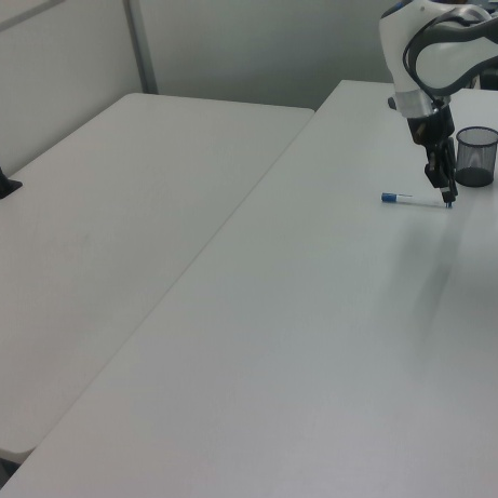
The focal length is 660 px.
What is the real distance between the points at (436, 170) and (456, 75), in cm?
21.0
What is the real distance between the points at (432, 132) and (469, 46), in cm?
21.3
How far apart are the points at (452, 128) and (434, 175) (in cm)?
8.6
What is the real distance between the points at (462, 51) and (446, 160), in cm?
25.9
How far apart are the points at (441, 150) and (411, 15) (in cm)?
23.8
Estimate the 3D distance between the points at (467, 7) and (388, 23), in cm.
12.2
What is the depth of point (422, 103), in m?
1.091
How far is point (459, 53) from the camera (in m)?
0.932
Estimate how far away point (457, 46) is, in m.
0.930
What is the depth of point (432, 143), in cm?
113.0
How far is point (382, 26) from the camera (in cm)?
105.5
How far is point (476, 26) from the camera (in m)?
0.922
